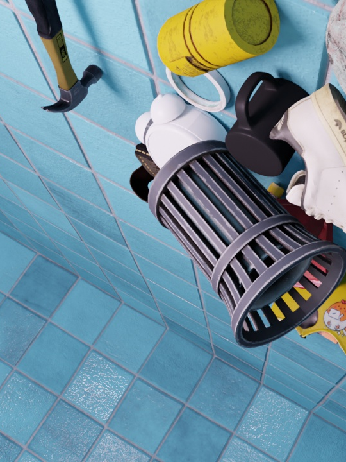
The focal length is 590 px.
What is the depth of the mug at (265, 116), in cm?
68.3
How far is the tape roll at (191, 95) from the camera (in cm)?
77.3
